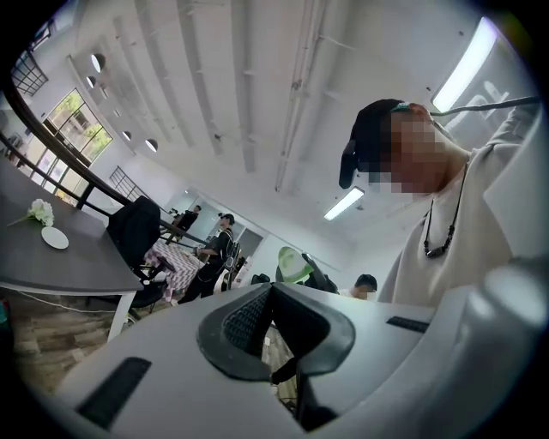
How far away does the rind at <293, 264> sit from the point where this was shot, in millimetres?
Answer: roughly 221 mm
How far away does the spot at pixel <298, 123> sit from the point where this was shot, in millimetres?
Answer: roughly 1711 mm
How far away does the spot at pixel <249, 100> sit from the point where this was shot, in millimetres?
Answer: roughly 1957 mm
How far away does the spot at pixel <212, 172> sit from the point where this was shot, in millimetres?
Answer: roughly 3900 mm
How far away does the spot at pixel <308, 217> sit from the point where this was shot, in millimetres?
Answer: roughly 3467 mm
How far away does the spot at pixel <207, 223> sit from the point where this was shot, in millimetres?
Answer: roughly 4833 mm
